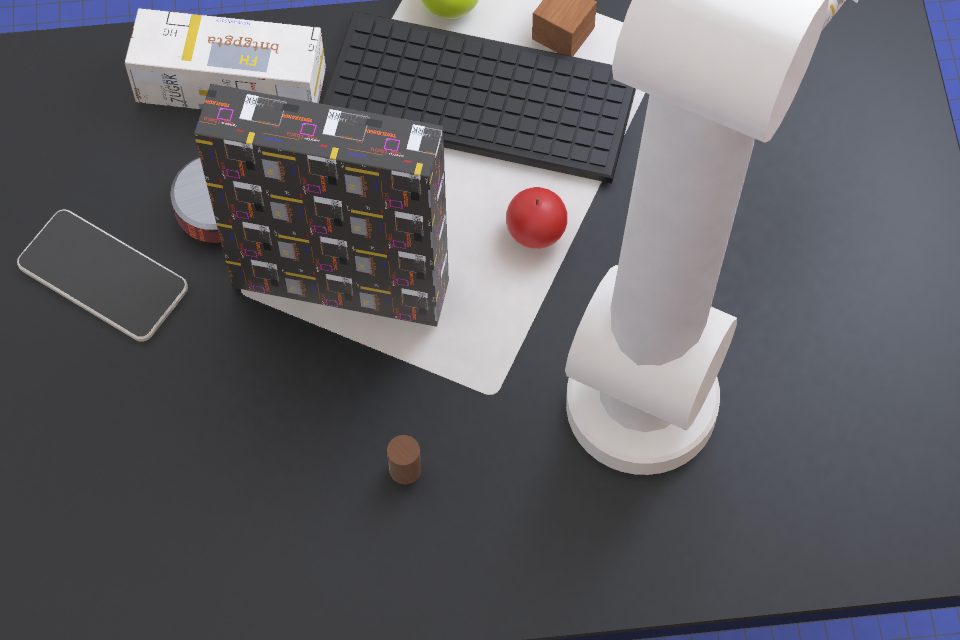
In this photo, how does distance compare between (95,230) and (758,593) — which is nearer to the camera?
(758,593)

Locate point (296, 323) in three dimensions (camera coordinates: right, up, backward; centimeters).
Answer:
(-17.5, -0.3, -190.2)

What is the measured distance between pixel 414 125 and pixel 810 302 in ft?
1.527

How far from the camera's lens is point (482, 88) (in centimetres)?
199.8

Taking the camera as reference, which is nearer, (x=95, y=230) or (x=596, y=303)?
(x=596, y=303)

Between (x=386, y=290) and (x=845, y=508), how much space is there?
0.466 m

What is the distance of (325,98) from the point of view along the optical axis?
199.7 centimetres

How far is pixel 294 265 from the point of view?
1847mm

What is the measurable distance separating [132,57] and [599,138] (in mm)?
465

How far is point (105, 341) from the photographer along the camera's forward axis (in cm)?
189.5

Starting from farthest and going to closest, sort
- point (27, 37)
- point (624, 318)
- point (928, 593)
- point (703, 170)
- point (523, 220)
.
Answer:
point (27, 37)
point (523, 220)
point (928, 593)
point (624, 318)
point (703, 170)

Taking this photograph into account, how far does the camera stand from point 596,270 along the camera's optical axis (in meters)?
1.926

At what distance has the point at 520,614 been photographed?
177.3cm

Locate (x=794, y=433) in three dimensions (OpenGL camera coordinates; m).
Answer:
(0.291, -0.105, -1.850)

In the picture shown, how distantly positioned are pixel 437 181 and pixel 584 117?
12.75 inches

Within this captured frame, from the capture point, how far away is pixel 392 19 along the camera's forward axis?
2.040m

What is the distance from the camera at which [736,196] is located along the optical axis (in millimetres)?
1510
